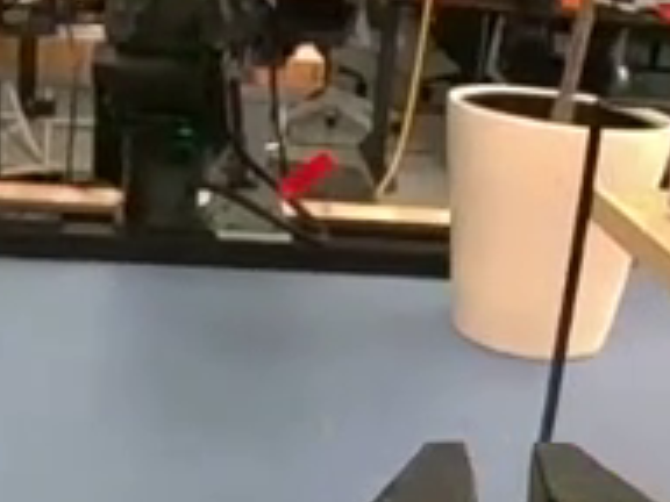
camera distance difference the surface at (x=19, y=235) vs the surface at (x=343, y=8) - 5.8 inches
the surface at (x=385, y=325) depth from viewpoint - 27.0 inches
estimated depth of the surface at (x=514, y=360) - 25.7 inches
depth to the surface at (x=399, y=346) - 25.8 inches
range to the surface at (x=622, y=270) - 26.0 inches
measured depth of the surface at (x=319, y=371) - 24.1 inches
